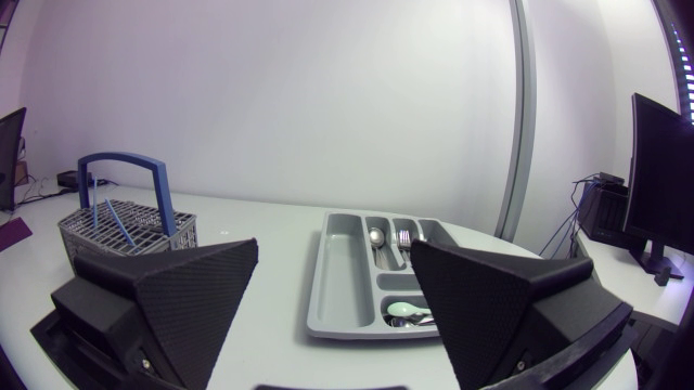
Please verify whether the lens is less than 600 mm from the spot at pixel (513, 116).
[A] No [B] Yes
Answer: A
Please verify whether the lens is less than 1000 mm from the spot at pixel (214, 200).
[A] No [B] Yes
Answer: B
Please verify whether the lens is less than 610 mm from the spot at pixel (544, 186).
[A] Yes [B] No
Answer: B
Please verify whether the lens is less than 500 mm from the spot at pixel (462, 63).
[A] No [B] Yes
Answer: A
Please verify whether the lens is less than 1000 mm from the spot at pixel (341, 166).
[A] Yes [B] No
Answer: A
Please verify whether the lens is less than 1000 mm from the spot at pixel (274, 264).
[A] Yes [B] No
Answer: A
